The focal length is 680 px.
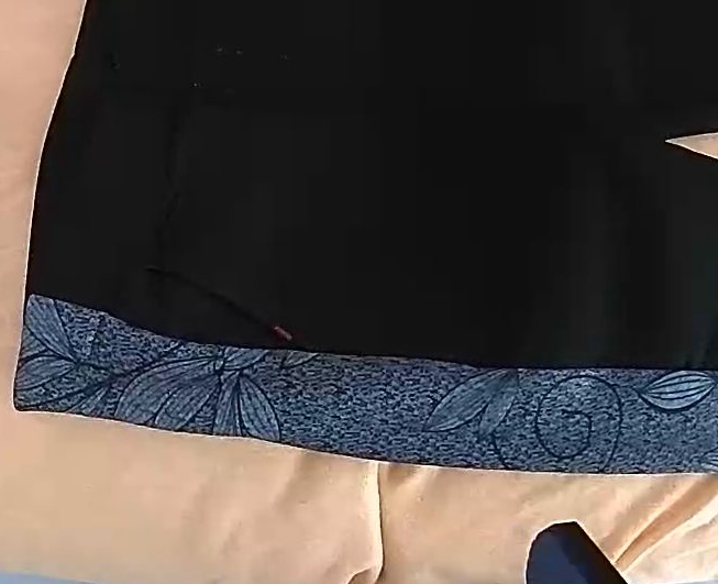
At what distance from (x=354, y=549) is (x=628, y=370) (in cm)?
18.8

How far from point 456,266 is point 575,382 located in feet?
0.29

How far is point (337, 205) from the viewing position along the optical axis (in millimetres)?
358

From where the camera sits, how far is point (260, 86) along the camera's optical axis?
372mm

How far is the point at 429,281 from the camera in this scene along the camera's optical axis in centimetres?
35.4

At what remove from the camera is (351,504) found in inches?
14.51

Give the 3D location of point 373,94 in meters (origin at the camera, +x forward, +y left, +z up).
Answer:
(0.380, -0.011, 0.113)

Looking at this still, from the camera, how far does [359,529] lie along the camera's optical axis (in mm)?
376

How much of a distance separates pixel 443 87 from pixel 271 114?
103mm

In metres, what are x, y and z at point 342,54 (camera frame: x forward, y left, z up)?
(0.387, 0.006, 0.141)

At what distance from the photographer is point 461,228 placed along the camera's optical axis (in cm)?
36.0

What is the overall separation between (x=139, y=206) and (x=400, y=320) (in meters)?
0.15

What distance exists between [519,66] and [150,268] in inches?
9.92

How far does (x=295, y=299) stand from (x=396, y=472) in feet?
0.38

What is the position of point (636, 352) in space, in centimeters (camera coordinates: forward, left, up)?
(35.6, -15.6, -3.1)

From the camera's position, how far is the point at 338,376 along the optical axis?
0.34m

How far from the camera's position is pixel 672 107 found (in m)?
0.40

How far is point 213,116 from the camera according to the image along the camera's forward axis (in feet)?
1.19
